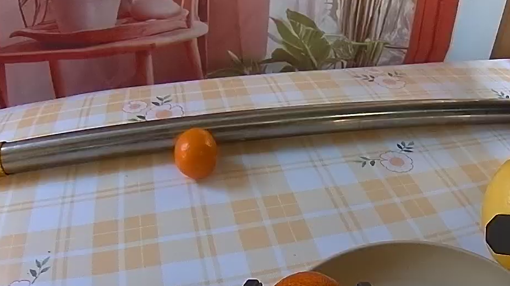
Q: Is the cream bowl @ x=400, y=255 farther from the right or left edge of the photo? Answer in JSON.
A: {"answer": "left"}
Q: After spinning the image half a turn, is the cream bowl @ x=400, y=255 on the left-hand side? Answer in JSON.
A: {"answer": "yes"}
